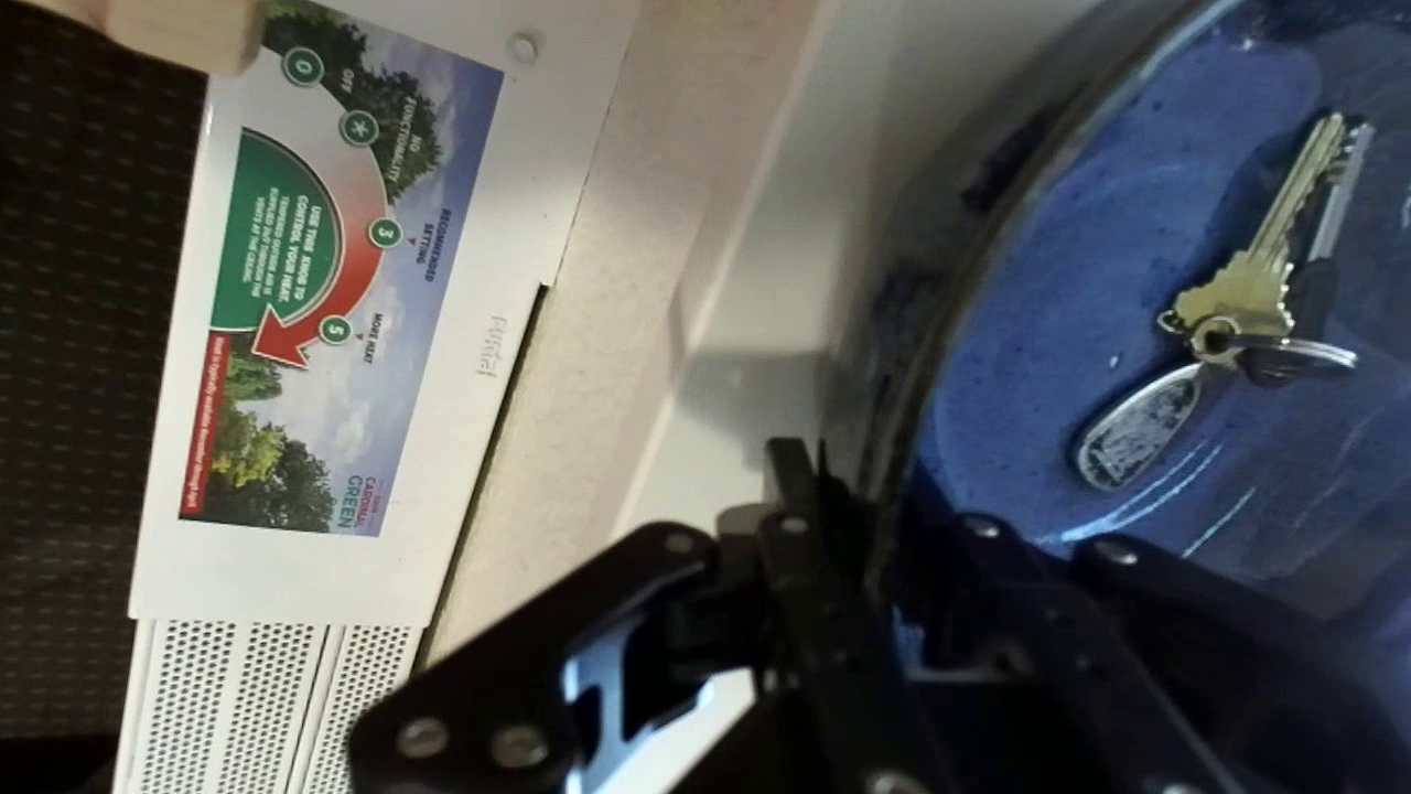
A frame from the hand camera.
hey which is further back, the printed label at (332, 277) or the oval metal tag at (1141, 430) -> The printed label
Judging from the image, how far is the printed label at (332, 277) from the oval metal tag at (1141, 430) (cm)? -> 27.0 centimeters
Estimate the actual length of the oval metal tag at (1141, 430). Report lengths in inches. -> 1.4 inches
